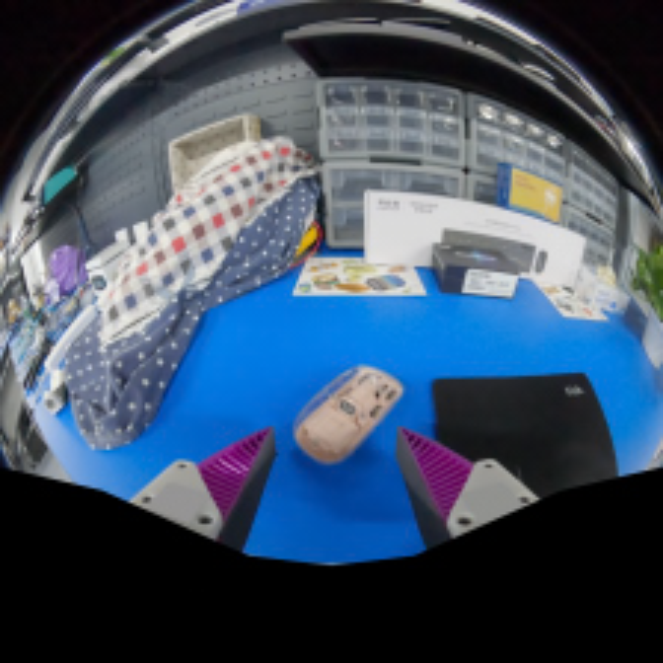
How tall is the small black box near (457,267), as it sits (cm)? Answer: 5.6 centimeters
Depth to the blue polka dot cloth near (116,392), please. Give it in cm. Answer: 20.8 centimeters
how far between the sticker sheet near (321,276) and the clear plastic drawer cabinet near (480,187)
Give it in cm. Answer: 37.8 centimeters
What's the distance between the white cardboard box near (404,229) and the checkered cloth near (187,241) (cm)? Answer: 36.1 centimeters
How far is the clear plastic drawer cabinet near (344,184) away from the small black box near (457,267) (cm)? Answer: 26.8 centimeters
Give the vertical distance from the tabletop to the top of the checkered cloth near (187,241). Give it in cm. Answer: 24.3 centimeters
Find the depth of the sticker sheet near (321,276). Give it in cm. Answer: 45.4 centimeters
